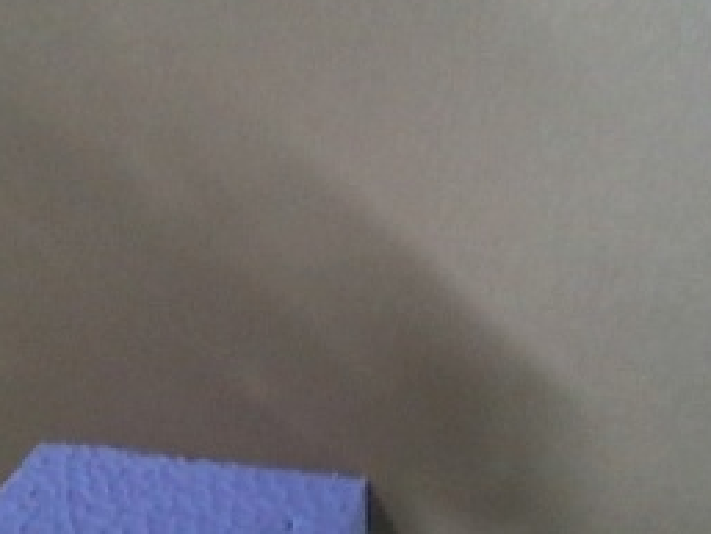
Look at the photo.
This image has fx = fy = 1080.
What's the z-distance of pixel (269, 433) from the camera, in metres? 0.181 m
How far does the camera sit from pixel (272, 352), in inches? 6.9 in
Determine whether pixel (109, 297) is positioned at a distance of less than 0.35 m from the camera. Yes
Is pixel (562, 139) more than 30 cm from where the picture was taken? No
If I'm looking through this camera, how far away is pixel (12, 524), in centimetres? 15.8 cm
